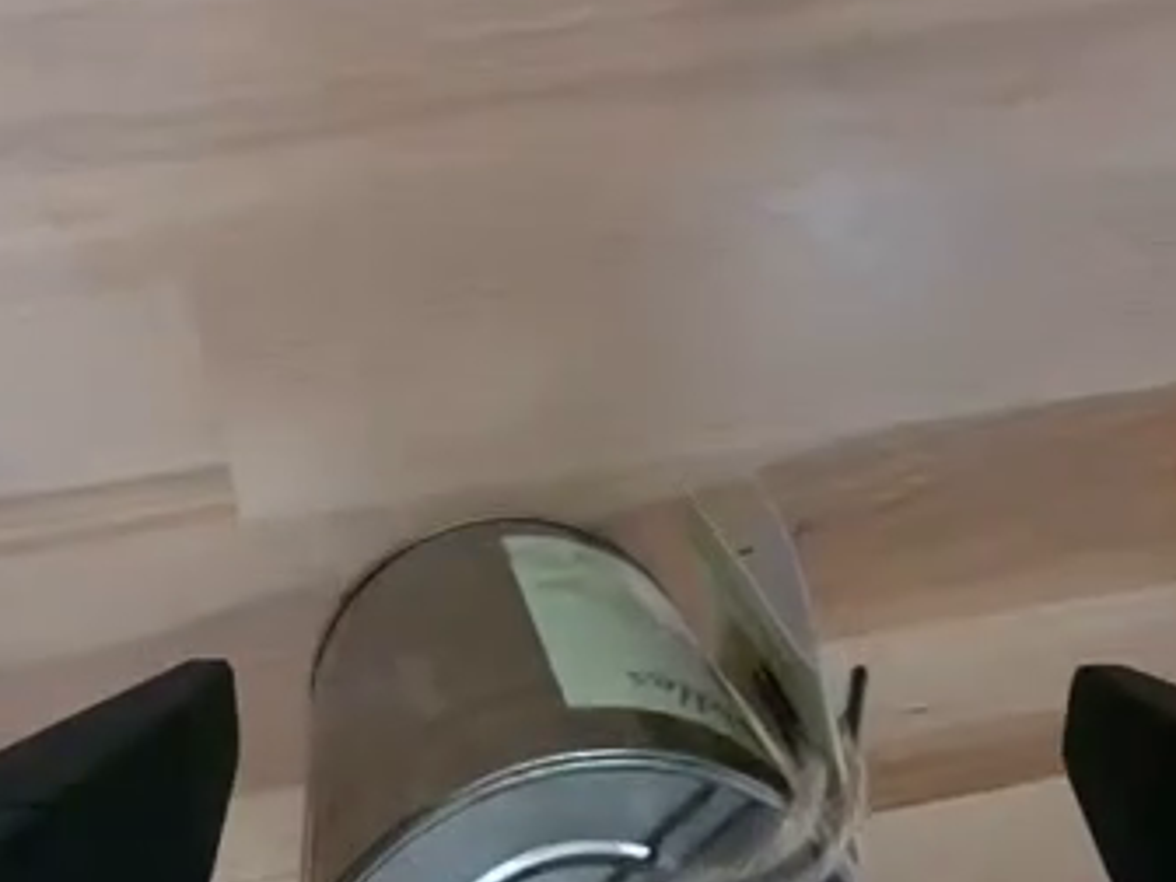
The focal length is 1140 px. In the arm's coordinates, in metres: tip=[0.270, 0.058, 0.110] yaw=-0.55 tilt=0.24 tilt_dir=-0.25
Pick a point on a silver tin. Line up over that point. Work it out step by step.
Silver tin: pixel (502, 792)
Spot straight below the gripper: (458, 465)
Offset right in the picture ≈ -0.010 m (measured in the arm's xy plane; from this camera angle, the point appears right of the landing spot)
Offset up in the picture ≈ -0.019 m
Picture right, in the arm's axes = (cos(yaw), sin(yaw)) = (cos(-0.55), sin(-0.55)) = (0.853, -0.523)
Picture up, in the arm's axes = (-sin(yaw), cos(yaw)) = (0.523, 0.853)
Move = offset right * picture right + offset up * picture up = -0.010 * (0.853, -0.523) + (-0.019) * (0.523, 0.853) = (-0.018, -0.011) m
Target = tip + move = (0.270, 0.058) + (-0.018, -0.011) = (0.252, 0.047) m
Distance to move = sqrt((-0.018)^2 + (-0.011)^2) = 0.021 m
Lined up to begin with (within 0.02 m)? 0.021 >= 0.02, so no
